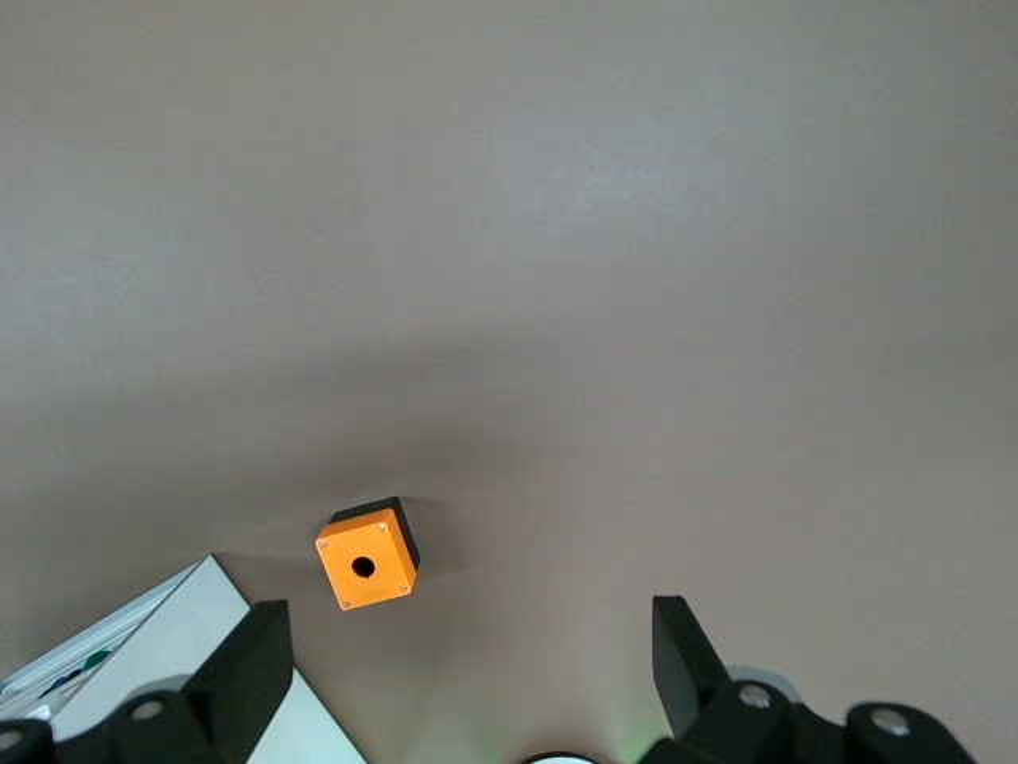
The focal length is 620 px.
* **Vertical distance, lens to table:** 0.585 m.
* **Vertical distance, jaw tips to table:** 0.437 m.
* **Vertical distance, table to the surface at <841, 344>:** 0.000 m.
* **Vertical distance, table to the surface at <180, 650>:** 0.121 m.
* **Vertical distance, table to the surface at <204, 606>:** 0.064 m.
